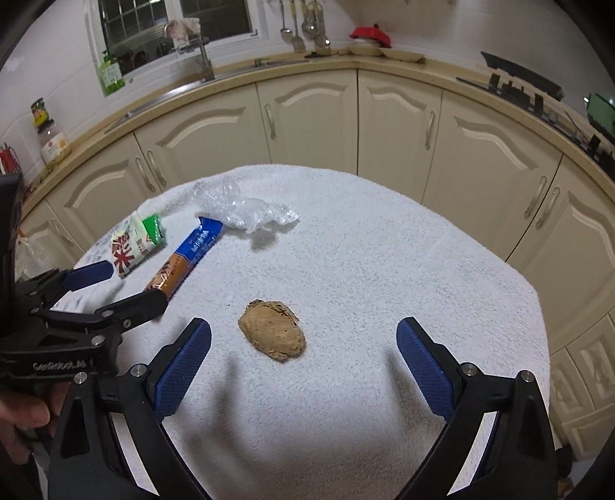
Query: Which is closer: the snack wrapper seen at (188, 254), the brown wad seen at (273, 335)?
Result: The brown wad.
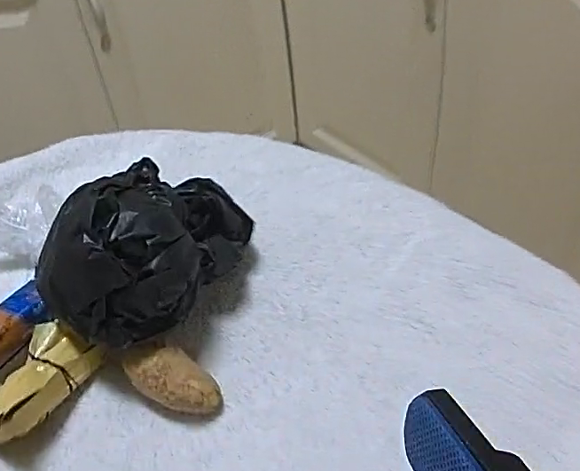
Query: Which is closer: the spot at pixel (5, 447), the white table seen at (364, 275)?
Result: The spot at pixel (5, 447).
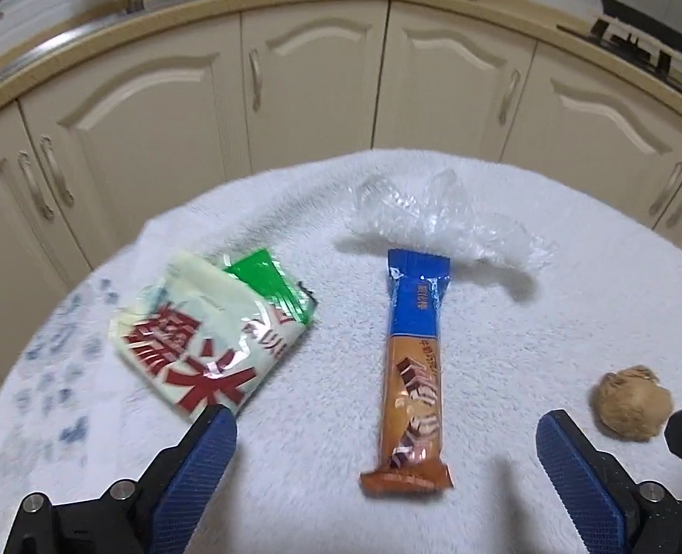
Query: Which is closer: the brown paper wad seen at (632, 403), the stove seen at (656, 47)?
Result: The brown paper wad.
